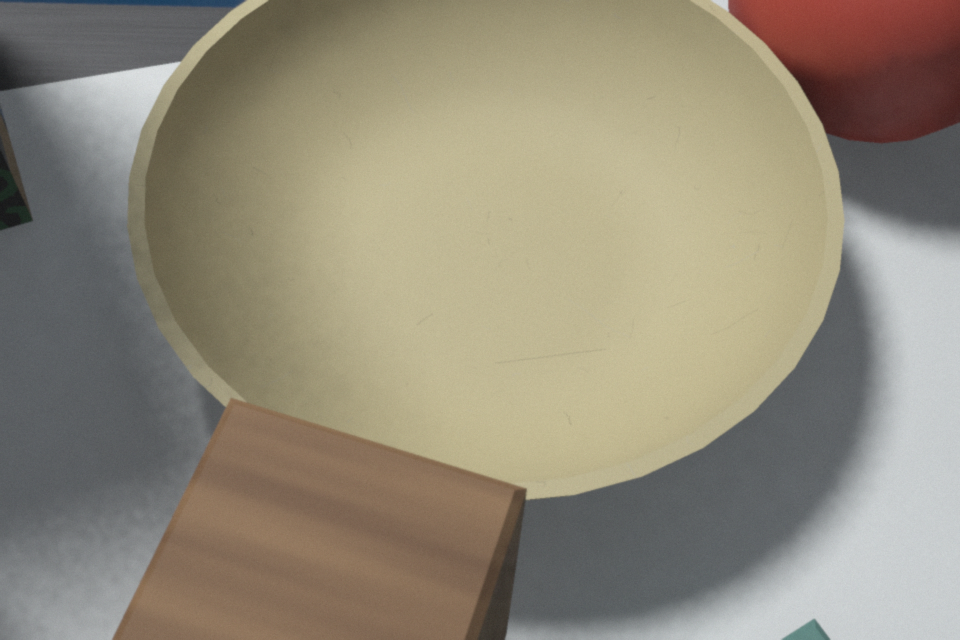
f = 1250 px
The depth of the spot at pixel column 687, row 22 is 26 centimeters.
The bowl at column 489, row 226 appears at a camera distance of 25 centimeters.
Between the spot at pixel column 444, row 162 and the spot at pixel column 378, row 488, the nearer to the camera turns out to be the spot at pixel column 378, row 488.
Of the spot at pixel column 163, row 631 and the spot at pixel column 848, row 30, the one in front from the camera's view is the spot at pixel column 163, row 631.
